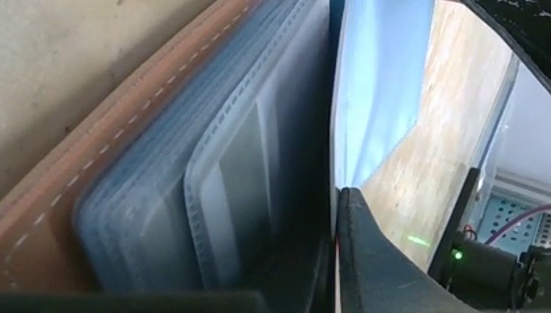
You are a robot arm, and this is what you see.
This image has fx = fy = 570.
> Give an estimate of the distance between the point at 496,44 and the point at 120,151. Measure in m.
0.434 m
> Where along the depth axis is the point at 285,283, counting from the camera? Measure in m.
0.087 m
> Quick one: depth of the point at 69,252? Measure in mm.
78 mm
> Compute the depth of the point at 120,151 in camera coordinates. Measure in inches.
3.2 in
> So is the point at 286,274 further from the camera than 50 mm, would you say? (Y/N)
Y
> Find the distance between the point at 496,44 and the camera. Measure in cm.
45.4 cm
